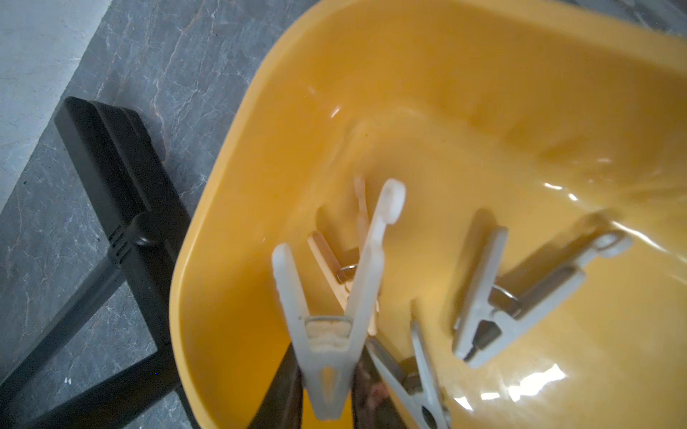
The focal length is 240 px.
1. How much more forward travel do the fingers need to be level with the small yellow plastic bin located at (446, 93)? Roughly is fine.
5 cm
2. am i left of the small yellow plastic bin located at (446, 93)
yes
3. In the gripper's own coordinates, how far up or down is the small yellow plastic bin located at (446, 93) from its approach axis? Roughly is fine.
9 cm up
